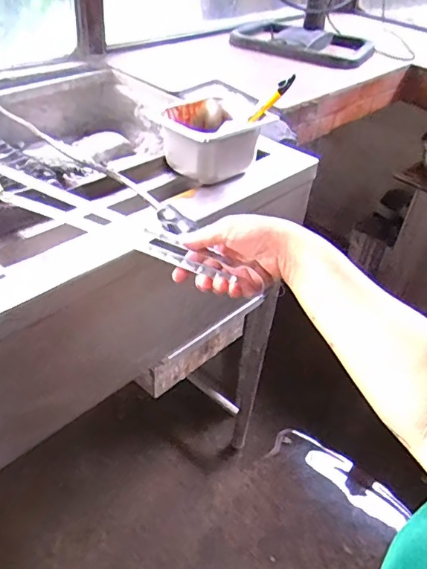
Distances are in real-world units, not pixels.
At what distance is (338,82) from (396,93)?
0.916ft

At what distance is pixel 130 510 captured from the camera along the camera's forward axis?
1481mm

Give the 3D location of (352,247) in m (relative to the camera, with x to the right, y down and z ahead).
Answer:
(0.682, -0.181, 2.393)

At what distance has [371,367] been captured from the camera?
0.42 metres

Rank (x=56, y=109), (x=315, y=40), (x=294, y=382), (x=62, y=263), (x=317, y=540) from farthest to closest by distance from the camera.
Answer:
1. (x=294, y=382)
2. (x=315, y=40)
3. (x=317, y=540)
4. (x=56, y=109)
5. (x=62, y=263)

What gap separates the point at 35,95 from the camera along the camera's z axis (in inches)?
46.78

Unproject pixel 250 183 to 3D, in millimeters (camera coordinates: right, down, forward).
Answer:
(69, -190, 923)

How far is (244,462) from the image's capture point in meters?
1.63

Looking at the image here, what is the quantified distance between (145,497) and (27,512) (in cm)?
35.0

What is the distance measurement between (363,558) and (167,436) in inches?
28.06

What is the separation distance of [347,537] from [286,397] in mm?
706

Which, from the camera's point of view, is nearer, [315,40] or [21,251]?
[21,251]

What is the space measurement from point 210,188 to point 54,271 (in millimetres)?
329

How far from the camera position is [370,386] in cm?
42.6

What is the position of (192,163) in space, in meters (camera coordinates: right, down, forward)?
(-0.036, -0.205, 0.832)

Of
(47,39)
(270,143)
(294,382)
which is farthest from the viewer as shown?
(294,382)

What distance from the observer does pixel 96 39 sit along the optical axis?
146.7cm

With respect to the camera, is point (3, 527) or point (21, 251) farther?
point (3, 527)

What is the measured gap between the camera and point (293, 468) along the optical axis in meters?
1.63

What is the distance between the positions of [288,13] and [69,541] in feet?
6.40

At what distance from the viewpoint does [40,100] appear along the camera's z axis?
125.1 cm

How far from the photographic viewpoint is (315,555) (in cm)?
142.3
